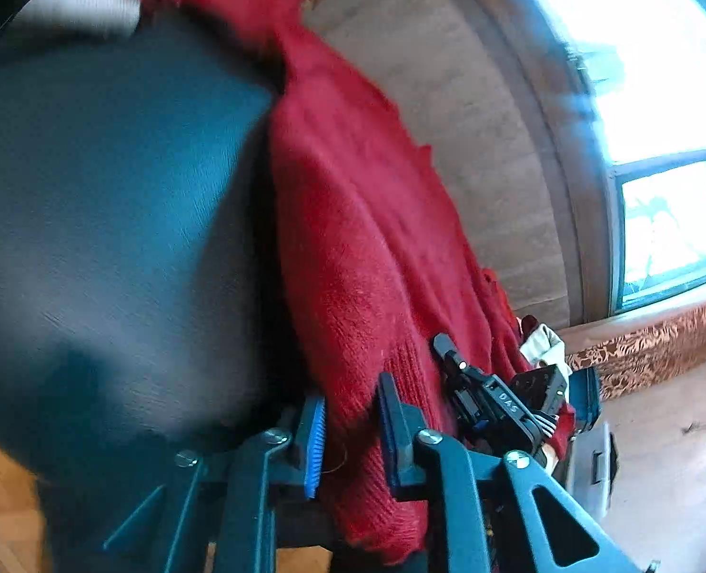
1. For this image, determine the depth of the dark worktop near column 120, row 208. In centimeters, please. Round it.
11
2. Quick one: pixel column 227, row 119 nearer the lens than pixel column 381, row 388? Reply YES or NO.
NO
3. Between pixel column 579, row 133 and pixel column 136, row 350, which is further from where the shot was taken?
pixel column 579, row 133
